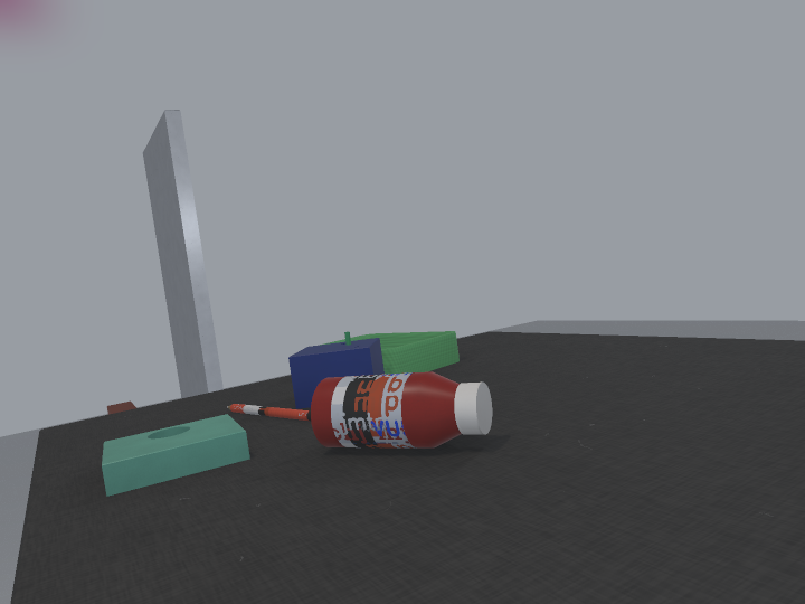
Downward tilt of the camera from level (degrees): 3°
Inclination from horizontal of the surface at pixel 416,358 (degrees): 90°
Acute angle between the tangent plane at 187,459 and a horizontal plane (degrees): 90°
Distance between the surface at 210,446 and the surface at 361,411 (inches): 4.1 in
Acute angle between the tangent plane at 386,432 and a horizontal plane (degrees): 70°
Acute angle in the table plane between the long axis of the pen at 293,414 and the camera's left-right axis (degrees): 42°
